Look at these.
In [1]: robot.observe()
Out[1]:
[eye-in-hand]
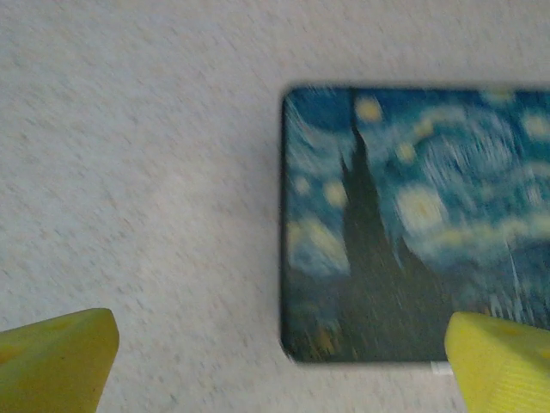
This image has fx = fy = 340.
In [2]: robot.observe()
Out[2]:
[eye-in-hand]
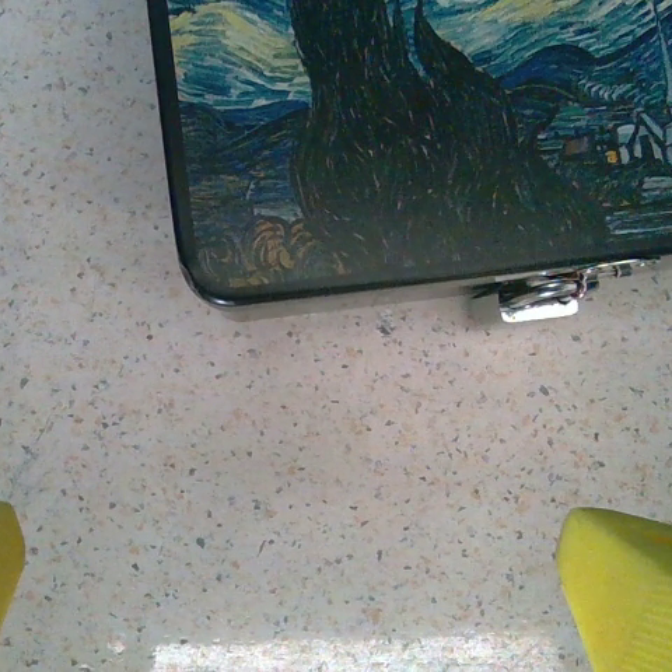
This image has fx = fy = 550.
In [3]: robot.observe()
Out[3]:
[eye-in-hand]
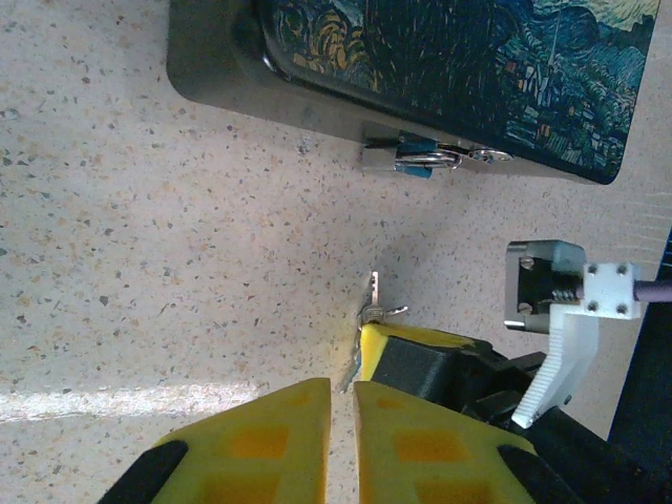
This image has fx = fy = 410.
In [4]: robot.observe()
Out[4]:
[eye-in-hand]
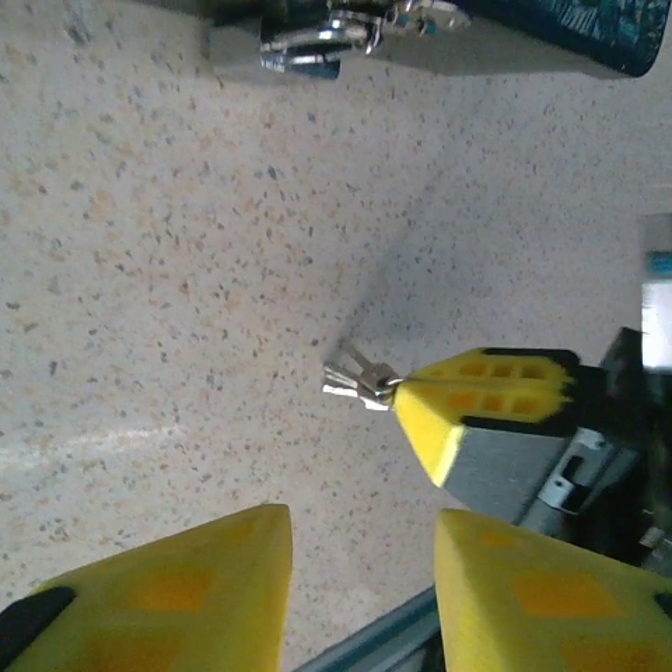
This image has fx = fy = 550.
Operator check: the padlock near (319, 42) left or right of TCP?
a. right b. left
b
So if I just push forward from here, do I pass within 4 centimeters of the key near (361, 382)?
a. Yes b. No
b
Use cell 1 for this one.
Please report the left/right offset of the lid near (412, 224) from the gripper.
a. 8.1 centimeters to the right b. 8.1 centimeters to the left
a
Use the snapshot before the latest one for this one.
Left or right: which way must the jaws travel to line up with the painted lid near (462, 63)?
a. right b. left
a
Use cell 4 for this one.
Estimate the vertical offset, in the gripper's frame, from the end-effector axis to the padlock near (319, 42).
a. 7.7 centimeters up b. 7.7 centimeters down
a
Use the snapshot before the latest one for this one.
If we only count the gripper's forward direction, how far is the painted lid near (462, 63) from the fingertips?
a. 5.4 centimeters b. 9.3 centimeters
b
